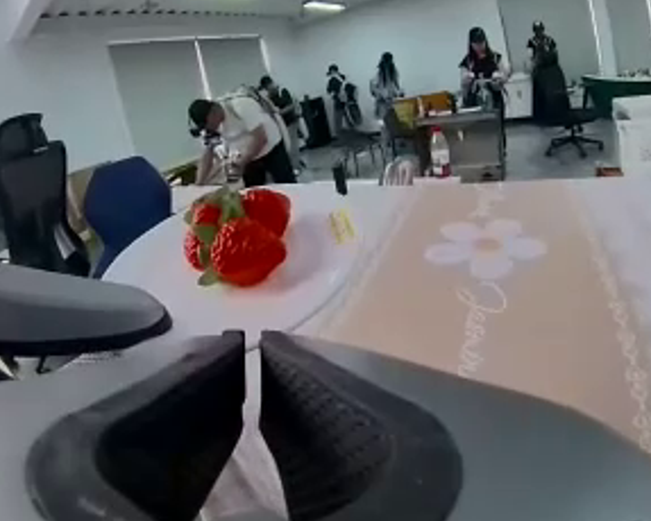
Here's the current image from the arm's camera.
Depth of the surface at (73, 109) from the viewer? Reply in plain English.

It's roughly 114.6in from the lens.

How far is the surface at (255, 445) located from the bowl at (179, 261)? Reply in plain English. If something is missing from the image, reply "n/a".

n/a

Tell me which of the surface at (377, 30) and the surface at (545, 266) sits nearer to the lens. Reply in plain English.

The surface at (545, 266) is closer to the camera.

Q: distance between the surface at (547, 94) and the plate at (275, 282)? Reply in plain English. If something is missing from the image, reply "n/a".

It's about 177.7in.

